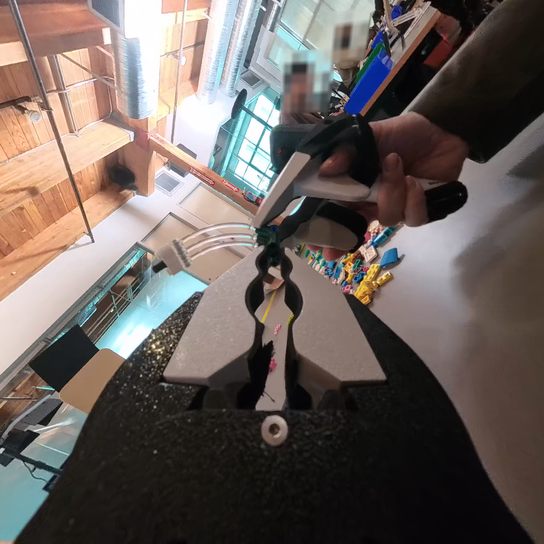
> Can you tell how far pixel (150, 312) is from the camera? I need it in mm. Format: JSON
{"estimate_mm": 3785}
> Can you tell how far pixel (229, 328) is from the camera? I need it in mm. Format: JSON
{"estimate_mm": 79}
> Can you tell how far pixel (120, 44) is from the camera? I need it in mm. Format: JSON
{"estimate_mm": 2128}
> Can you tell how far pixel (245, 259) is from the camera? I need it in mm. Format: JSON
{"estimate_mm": 117}
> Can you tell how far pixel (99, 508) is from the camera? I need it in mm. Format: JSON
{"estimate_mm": 40}
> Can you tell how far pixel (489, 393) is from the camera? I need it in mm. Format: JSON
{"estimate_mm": 123}
